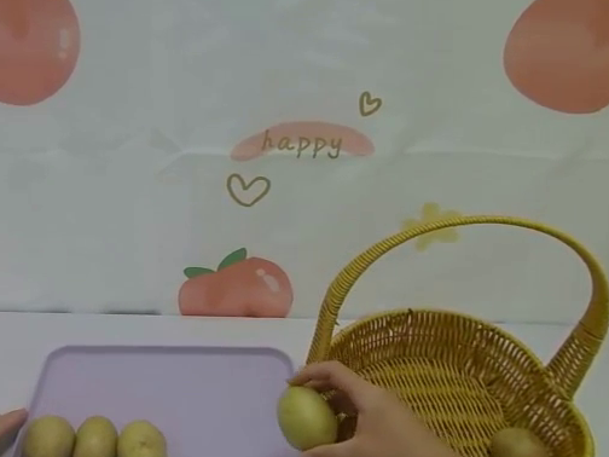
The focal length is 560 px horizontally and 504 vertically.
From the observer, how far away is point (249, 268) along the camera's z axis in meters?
0.747

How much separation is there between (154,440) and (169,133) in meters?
0.354

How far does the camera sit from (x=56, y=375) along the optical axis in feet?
2.060

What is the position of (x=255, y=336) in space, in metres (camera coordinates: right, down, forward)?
(-0.067, 0.158, 0.761)

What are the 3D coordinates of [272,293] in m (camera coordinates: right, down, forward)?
(-0.045, 0.098, 0.776)

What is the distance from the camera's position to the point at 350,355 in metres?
0.696

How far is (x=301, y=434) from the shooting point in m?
0.485

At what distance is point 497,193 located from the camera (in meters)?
0.741

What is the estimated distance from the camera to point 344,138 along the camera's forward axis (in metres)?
0.665

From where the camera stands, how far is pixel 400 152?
0.691m

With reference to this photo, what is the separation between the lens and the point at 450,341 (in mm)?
739

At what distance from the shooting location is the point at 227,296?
0.766 m

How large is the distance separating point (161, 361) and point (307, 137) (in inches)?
13.67

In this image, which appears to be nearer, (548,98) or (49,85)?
(49,85)

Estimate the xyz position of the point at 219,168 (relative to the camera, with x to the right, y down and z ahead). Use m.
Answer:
(-0.099, -0.078, 0.648)

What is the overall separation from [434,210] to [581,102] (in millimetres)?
201

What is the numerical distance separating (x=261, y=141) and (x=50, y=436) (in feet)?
1.342

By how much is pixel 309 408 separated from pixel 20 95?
45.6cm

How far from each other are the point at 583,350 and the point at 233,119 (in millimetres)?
423
